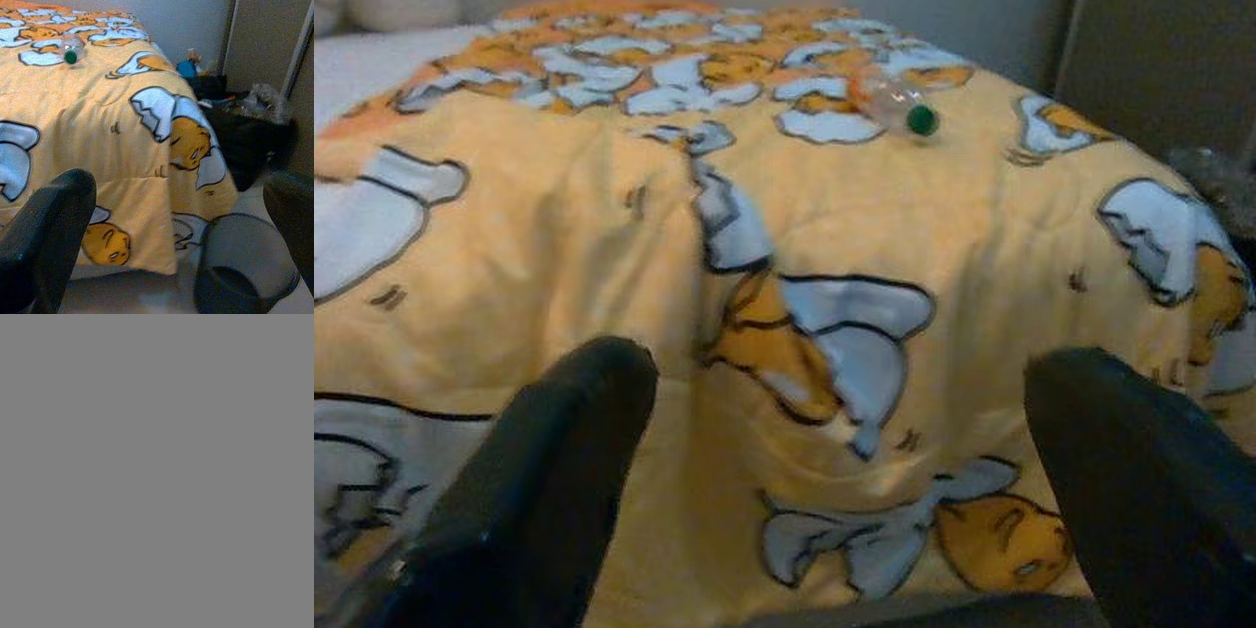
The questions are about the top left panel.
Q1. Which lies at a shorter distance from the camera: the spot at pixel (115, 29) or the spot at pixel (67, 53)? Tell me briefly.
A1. That's the spot at pixel (67, 53).

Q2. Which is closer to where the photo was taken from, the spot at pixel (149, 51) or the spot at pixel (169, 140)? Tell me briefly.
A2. That would be the spot at pixel (169, 140).

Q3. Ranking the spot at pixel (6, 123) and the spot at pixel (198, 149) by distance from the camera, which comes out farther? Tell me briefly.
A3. the spot at pixel (198, 149)

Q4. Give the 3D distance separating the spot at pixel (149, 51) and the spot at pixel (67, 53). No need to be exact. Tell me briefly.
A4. roughly 22 centimeters

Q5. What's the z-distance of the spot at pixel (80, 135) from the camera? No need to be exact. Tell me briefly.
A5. Maybe 46 centimeters.

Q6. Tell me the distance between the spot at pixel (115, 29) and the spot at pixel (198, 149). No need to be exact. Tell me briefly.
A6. ~58 centimeters

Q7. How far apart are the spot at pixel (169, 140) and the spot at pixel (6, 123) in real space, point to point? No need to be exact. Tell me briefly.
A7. About 28 centimeters.

